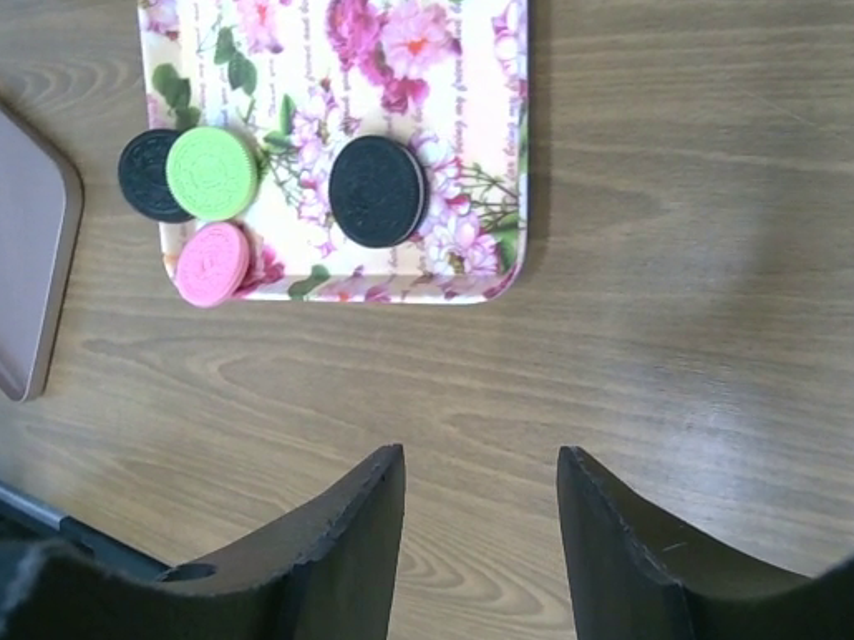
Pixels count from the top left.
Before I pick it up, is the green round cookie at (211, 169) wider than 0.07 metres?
No.
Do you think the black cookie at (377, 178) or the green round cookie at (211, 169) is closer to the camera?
The black cookie is the nearer one.
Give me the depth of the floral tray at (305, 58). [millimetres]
289 millimetres from the camera.
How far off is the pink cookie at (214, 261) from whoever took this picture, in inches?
Roughly 12.7 inches from the viewpoint.
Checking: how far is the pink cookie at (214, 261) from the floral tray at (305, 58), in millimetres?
Roughly 106 millimetres in a straight line.
